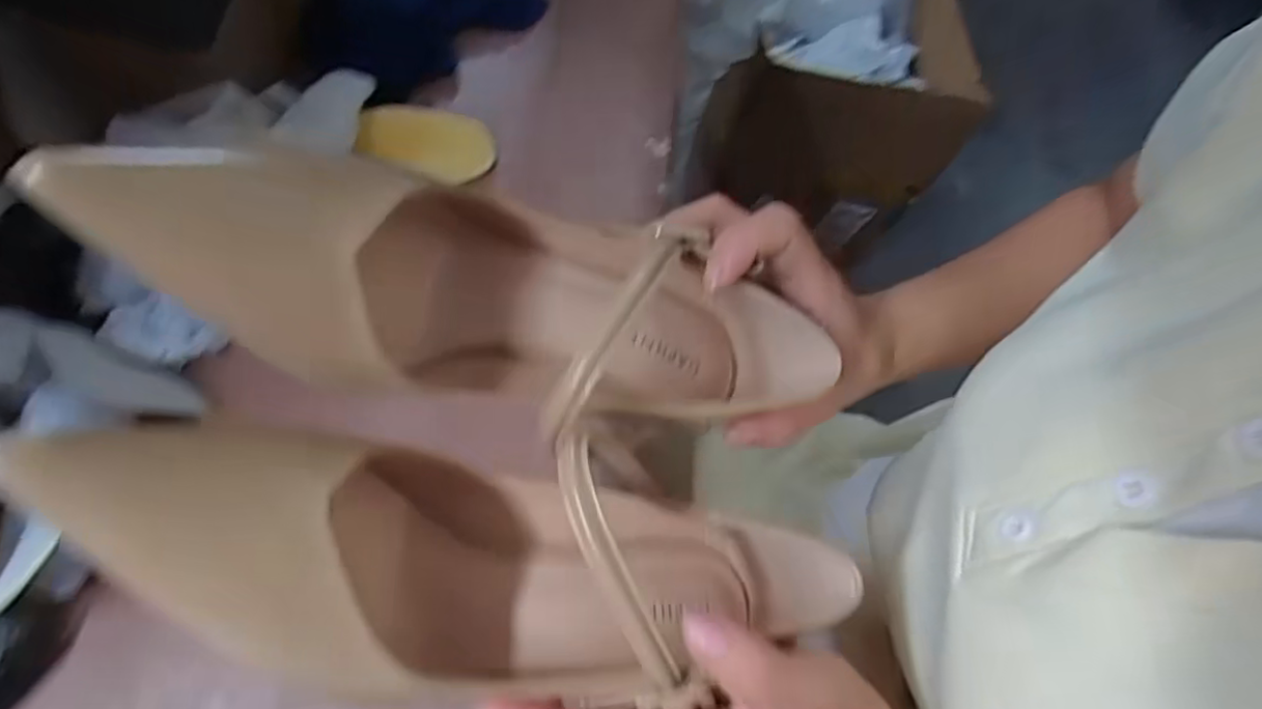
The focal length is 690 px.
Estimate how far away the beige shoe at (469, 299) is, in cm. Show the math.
Opposite edges: (80, 240), (817, 326)
Real span across the view ~ 27.9 cm
Apparent span = sqrt((817 - 80)**2 + (326 - 240)**2) = 742 px
Distance from the camera = focal length * real span / apparent span = 690 * 27.9 / 742 = 25.9 cm
